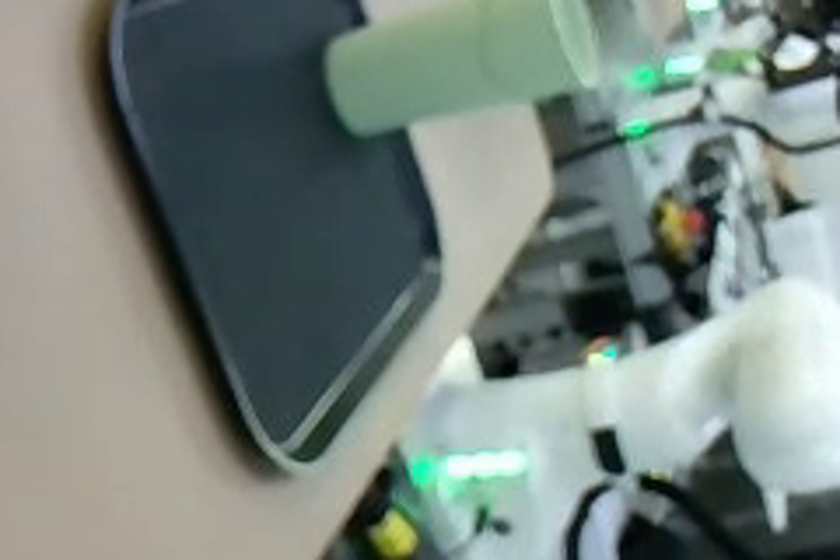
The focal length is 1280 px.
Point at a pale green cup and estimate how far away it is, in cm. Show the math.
Pixel: (505, 43)
Edges: (335, 98), (590, 13)
Size in pixels = √((590 − 335)² + (98 − 13)²) = 269 px
Actual size ≈ 17.3 cm
Depth = focal length × actual size ÷ size in pixels = 1280 × 17.3 ÷ 269 = 82.3 cm
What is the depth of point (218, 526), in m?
0.581
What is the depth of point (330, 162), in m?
0.785
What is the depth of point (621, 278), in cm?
281.8
